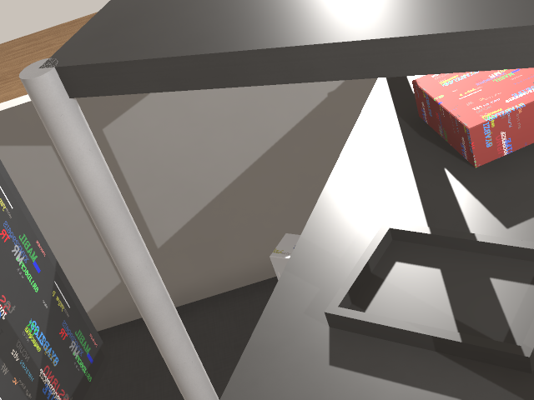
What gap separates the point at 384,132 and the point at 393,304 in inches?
8.94

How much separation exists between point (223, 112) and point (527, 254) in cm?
45.8

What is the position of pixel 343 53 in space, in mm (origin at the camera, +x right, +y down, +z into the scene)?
(31, -58, 334)

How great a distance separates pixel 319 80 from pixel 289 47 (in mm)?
18

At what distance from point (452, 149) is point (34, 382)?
0.442 m

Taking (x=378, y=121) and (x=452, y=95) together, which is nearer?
(x=452, y=95)

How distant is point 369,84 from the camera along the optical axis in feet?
3.113

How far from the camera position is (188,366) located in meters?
0.507

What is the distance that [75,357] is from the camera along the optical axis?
0.854 m

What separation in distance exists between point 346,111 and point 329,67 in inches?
24.77

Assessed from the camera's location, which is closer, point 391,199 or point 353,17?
point 353,17

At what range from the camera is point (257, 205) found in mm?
1021

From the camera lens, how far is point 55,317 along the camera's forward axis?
0.827 metres

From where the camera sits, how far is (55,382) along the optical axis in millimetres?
820

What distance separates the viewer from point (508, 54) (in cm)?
30.9

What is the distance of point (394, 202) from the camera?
67.4cm

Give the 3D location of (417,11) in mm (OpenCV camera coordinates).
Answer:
(60, -75, 333)

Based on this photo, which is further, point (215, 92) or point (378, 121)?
point (215, 92)

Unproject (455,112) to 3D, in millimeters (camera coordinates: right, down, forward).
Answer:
(154, -71, 682)

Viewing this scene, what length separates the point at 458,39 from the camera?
1.024 ft

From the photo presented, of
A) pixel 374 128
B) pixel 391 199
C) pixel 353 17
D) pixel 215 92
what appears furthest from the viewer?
pixel 215 92

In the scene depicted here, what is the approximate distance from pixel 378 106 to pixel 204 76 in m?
0.456

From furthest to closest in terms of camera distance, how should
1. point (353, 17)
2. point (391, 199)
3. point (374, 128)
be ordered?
point (374, 128), point (391, 199), point (353, 17)
